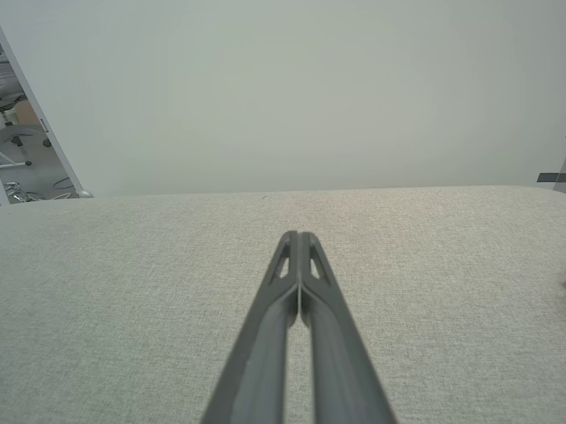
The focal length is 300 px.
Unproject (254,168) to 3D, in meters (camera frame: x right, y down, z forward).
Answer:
(-0.066, -0.102, 0.691)

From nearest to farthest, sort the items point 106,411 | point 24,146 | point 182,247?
1. point 106,411
2. point 182,247
3. point 24,146

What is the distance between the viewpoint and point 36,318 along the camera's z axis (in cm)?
28.0

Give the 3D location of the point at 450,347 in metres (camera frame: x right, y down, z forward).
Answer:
(0.124, 0.101, 0.214)

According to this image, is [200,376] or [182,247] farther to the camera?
[182,247]

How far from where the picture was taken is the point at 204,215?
41.5 cm

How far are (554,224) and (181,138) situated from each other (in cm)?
68.9

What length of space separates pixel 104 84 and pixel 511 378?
2.731 feet

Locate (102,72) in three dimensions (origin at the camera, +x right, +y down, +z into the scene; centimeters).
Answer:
(-39.9, -30.8, 64.7)

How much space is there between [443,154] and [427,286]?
0.413 meters

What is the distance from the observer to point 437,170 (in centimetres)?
60.1

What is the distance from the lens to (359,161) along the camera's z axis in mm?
626

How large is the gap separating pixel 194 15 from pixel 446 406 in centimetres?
66.5

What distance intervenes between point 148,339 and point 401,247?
0.845 feet

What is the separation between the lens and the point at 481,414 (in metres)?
0.176

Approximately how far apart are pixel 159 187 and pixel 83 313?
1.822ft

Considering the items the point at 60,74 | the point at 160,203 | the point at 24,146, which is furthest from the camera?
the point at 24,146

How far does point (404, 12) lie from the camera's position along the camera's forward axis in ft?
1.545

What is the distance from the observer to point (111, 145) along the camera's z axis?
0.751 meters

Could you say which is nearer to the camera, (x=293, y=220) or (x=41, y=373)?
(x=41, y=373)

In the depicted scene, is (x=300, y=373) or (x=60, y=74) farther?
(x=60, y=74)

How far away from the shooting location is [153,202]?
475mm

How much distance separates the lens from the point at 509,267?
0.274m
